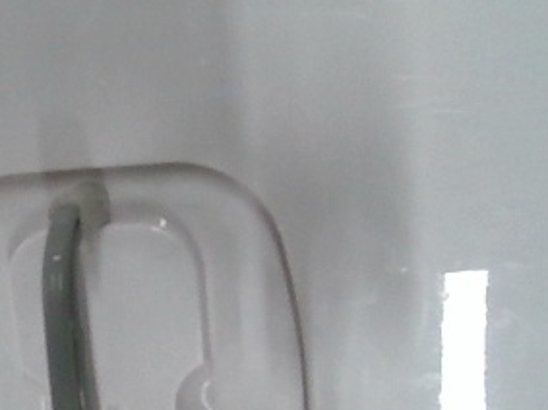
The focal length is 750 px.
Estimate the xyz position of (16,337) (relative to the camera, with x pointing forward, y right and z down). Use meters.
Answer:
(0.181, -0.065, 0.034)

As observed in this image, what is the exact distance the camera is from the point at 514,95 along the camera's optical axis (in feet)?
0.570

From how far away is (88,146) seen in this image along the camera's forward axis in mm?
172

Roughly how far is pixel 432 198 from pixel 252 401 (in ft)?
0.213

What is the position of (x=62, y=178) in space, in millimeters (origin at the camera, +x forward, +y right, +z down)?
(173, -50, -6)

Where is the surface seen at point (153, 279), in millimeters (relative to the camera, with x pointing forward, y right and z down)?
(179, -29, 18)

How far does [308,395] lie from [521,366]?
50mm

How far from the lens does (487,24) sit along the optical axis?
171 mm

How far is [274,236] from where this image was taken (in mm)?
177

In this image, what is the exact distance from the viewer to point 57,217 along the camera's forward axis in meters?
0.163

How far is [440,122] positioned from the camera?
0.571 feet

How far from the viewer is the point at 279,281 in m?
0.180

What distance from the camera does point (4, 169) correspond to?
17.2cm

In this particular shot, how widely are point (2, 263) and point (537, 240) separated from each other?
126 mm

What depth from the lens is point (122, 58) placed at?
16.8 centimetres

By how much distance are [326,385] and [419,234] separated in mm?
43

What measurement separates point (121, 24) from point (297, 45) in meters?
0.040

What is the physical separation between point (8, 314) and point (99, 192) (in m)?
0.040
